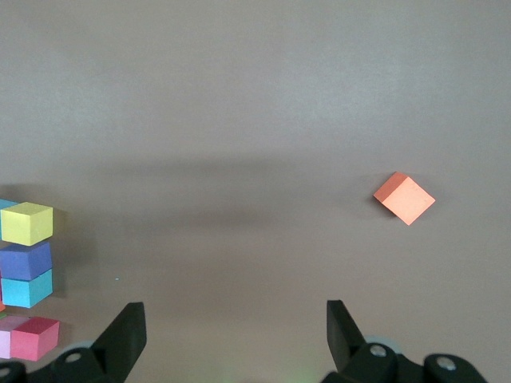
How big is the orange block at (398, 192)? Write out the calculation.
Physical size: about 7.6 cm
Opposite edges: (386, 182), (422, 213)
Size in pixels = sqrt((422 - 386)^2 + (213 - 182)^2) = 48 px
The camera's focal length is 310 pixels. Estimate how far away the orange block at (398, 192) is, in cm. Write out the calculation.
Distance = focal length * physical size / size in pixels = 310 * 7.6 / 48 = 49.1 cm
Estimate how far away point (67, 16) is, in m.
0.552
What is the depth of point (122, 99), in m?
0.574
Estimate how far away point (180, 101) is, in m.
0.564
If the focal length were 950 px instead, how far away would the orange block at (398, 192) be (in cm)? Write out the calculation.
Distance = focal length * physical size / size in pixels = 950 * 7.6 / 48 = 150.4 cm
